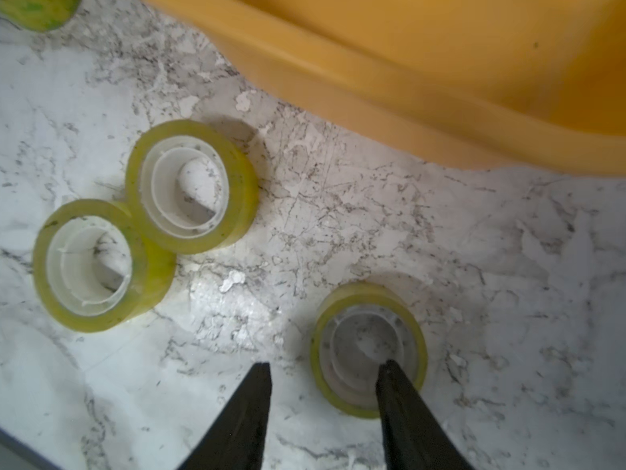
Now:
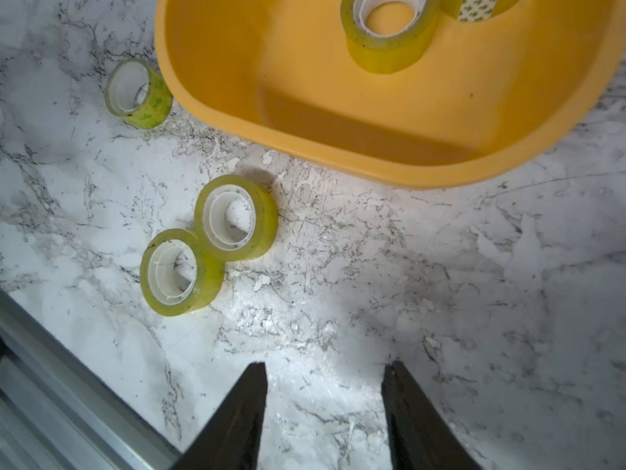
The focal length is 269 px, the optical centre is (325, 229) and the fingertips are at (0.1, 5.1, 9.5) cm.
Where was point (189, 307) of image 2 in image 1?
[121, 320]
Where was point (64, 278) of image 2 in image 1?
out of view
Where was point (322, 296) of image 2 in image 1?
[319, 302]
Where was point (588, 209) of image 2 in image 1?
out of view
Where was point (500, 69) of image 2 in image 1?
[577, 12]
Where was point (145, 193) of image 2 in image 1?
[40, 137]
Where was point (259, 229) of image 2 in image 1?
[233, 209]
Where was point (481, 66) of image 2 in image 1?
[553, 5]
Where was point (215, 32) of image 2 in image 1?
out of view
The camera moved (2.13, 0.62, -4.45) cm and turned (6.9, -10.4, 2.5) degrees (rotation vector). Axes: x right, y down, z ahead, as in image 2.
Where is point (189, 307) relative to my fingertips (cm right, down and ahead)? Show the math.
In image 1: (121, 320)
Lens distortion: small
Without the rotation = (121, 320) rotated by (-6.9, 10.4, -2.5) degrees = (186, 353)
Disparity in y = 353 - 307 = 46 px
Pixels from centre = 353 - 229 = 124 px
Depth = (focal length * move down - pixels from centre * move ahead) / disparity = (269 * 0.62 - 124 * (-4.45)) / 46 = (166.78 - (-551.8)) / 46 = 718.58 / 46 = 15.6 cm
Right of the camera: about -7.9 cm
Down from the camera: about 4.3 cm
Offset = (right, down, depth) - fingertips = (-7.9, 4.3, 15.6) - (0.1, 5.1, 9.5) = (-8.0, -0.8, 6.1) cm
Between the fingers? no
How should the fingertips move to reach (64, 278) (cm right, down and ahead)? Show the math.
In image 1: out of view, so can't triangulate
Estimated depth: about 20.7 cm
Right of the camera: about -20.1 cm
Down from the camera: about 3.6 cm
Offset = (right, down, depth) - fingertips = (-20.1, 3.6, 20.7) - (0.1, 5.1, 9.5) = (-20.2, -1.5, 11.2) cm
Between the fingers? no
